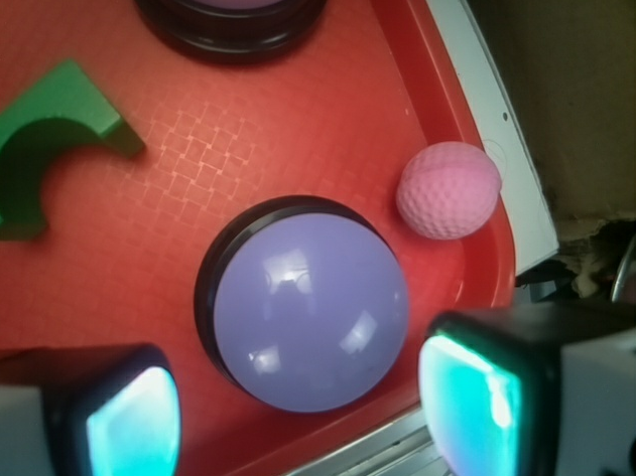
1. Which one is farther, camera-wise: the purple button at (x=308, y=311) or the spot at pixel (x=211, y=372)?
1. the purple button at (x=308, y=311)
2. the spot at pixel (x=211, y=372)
2
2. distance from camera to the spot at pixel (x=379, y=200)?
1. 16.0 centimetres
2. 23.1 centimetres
1
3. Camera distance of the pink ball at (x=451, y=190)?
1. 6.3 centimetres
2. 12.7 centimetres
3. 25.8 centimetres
2
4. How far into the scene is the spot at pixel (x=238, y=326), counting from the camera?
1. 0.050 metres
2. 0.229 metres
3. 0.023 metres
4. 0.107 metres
4
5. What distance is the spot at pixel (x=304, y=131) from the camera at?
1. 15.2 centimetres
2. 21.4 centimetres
1
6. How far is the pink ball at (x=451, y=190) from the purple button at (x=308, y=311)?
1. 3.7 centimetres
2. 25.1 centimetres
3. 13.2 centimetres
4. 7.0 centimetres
4
